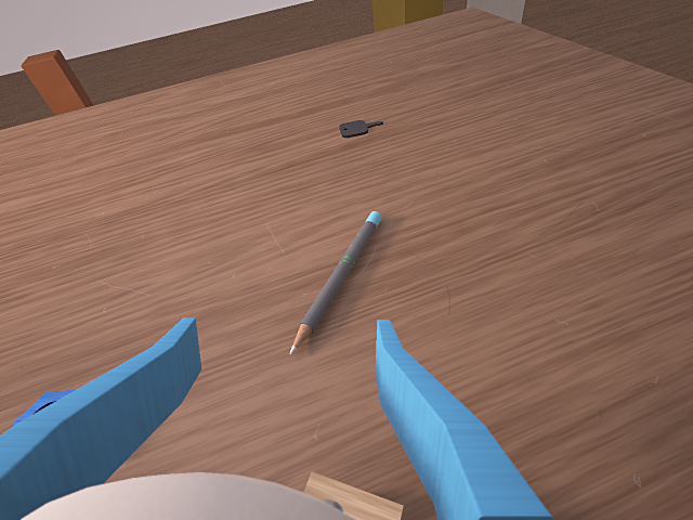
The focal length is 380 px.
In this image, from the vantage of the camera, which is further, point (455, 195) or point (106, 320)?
point (455, 195)

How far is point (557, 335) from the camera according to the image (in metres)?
0.211

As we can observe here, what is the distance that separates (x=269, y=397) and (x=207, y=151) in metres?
0.300

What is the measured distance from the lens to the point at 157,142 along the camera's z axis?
0.442 meters

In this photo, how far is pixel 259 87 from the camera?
1.701 feet

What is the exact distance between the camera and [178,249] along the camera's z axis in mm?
303

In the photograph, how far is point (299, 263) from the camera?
0.902ft

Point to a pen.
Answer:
(336, 280)

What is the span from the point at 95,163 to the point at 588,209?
485 mm

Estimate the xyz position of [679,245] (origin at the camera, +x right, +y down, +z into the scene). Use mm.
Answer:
(212, -9, 242)

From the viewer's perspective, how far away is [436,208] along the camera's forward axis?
29.7cm

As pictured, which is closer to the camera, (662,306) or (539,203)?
(662,306)

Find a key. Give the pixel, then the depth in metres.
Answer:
(356,128), 0.397 metres

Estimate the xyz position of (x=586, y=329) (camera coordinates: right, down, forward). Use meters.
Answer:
(0.133, 0.039, 0.211)

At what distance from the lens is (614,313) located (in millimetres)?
215

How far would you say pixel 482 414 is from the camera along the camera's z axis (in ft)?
0.613

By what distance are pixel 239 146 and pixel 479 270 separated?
28.7 centimetres

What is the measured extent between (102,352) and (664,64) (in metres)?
2.801

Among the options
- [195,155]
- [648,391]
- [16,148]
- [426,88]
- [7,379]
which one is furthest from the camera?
[16,148]
